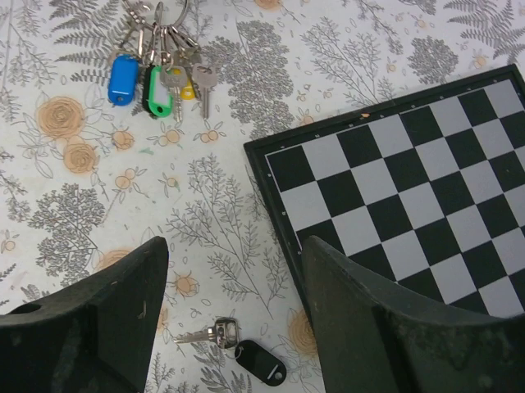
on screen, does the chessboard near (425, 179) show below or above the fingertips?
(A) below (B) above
B
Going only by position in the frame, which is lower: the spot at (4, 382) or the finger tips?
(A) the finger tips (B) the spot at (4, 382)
B
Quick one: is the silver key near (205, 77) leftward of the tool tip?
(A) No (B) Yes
B
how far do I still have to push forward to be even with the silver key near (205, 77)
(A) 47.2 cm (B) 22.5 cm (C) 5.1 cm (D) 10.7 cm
B
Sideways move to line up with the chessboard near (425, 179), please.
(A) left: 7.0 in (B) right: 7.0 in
B
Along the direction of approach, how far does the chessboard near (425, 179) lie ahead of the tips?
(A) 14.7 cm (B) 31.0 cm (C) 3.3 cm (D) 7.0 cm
A
